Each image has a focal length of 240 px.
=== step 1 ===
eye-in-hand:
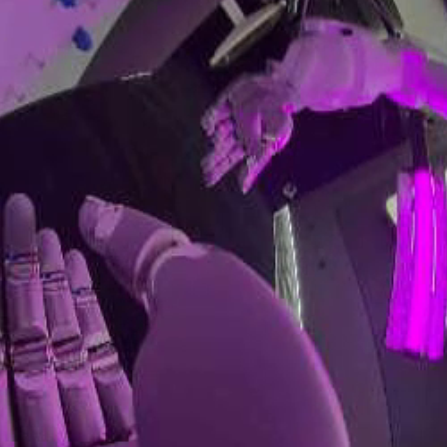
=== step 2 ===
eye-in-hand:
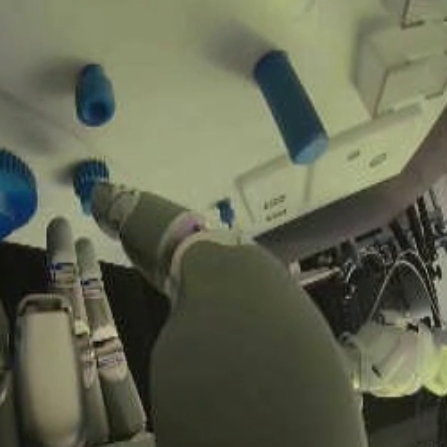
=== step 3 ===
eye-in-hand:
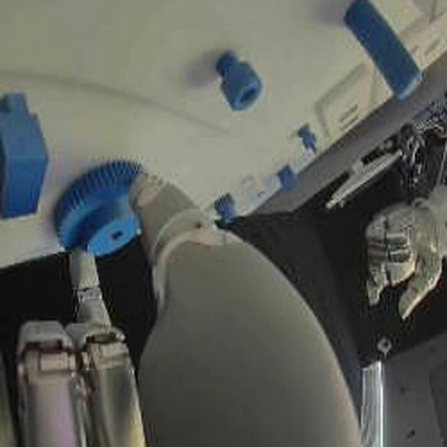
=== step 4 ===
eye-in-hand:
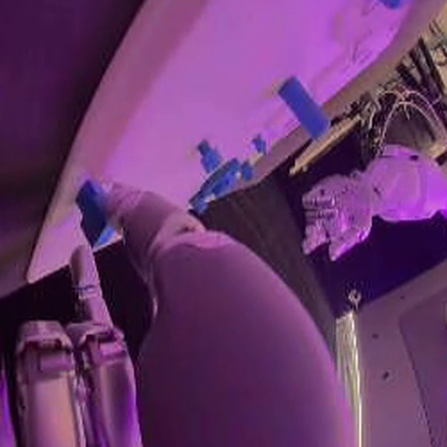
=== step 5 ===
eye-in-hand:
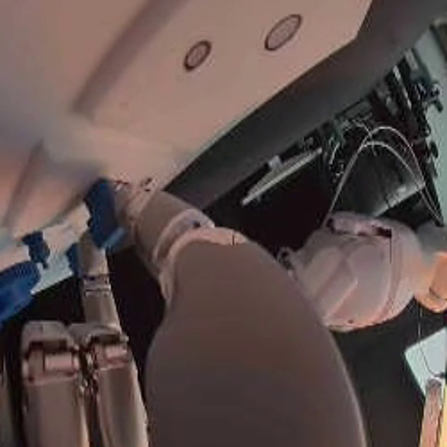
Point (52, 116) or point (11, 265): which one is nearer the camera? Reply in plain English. Point (52, 116) sits closer.
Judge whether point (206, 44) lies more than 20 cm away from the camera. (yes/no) No
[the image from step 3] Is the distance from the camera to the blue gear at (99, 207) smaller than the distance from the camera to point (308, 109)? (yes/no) Yes
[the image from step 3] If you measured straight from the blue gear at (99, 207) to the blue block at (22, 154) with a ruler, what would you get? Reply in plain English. Estimated: 6.2 cm.
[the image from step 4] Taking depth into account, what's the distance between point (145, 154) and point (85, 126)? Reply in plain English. Somewhere around 3.5 cm.
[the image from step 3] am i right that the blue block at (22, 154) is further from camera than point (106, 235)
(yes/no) No
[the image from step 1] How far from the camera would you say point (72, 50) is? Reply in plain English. It's about 26.1 cm away.
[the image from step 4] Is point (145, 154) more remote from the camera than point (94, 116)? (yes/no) Yes
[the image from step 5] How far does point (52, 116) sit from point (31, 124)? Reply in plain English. Just about 0.8 cm.
